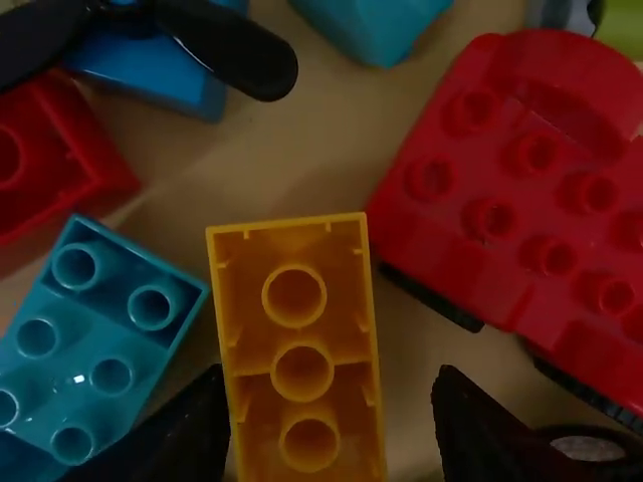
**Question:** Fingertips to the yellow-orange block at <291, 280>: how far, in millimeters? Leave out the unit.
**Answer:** 30

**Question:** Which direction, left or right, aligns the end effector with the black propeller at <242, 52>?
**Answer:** left

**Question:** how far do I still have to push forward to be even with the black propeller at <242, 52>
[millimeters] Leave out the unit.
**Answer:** 12

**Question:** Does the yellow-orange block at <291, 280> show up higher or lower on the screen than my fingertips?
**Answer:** higher

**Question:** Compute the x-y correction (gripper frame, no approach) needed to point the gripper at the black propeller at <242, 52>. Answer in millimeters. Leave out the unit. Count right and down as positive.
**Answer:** [-17, -73]

